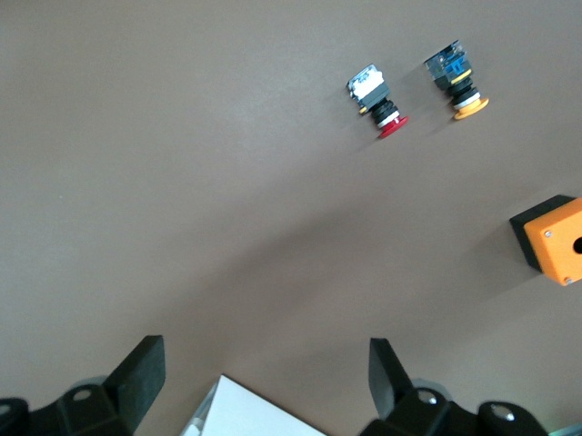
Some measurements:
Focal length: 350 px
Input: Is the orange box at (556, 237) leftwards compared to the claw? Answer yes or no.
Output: no
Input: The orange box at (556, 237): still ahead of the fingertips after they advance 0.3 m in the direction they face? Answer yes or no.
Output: no
